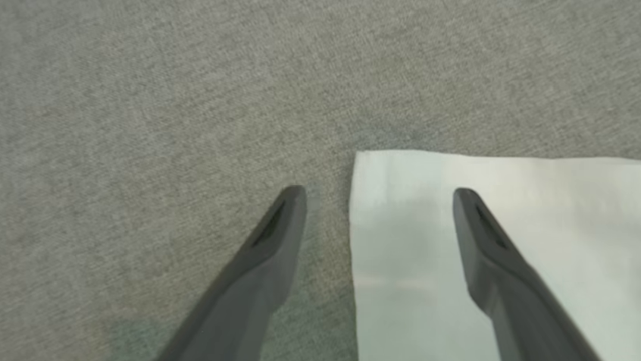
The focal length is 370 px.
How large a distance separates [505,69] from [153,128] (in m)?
0.123

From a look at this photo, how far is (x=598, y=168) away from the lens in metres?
0.117

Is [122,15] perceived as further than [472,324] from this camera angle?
Yes

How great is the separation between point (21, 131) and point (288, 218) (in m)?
0.104

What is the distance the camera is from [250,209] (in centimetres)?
12.3

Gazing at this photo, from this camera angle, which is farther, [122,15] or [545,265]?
[122,15]

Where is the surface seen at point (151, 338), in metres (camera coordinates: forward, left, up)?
(0.120, 0.052, -0.049)

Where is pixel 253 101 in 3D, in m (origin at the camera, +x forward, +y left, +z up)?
(0.128, 0.022, 0.027)

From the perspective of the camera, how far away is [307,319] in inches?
4.62

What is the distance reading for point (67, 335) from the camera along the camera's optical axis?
12.2cm

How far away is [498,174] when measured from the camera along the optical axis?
0.119 metres

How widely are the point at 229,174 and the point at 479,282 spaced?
0.273 ft

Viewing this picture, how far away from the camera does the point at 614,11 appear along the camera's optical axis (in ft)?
0.409

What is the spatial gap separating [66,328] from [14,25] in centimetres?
10.9

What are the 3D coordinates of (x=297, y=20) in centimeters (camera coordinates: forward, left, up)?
(13.3, 0.8, 5.7)

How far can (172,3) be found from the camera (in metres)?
0.138

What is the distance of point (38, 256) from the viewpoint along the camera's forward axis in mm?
126

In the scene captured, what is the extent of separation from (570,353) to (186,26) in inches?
5.72

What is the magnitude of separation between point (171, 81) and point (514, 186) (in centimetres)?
12.2

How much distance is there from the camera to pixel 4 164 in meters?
0.132

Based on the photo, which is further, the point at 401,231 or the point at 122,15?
the point at 122,15
